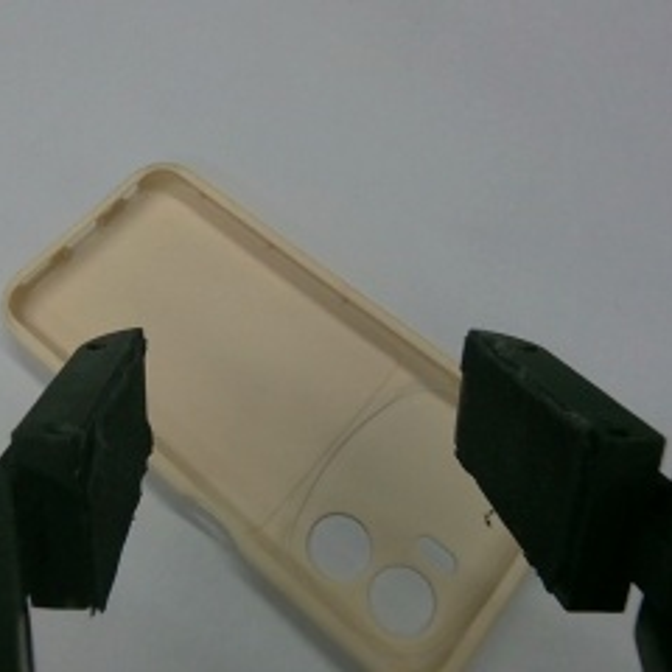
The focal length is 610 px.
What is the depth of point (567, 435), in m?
0.071
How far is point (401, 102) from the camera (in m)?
0.230
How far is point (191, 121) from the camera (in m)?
0.229
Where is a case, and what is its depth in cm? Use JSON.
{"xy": [303, 393], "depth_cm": 18.3}
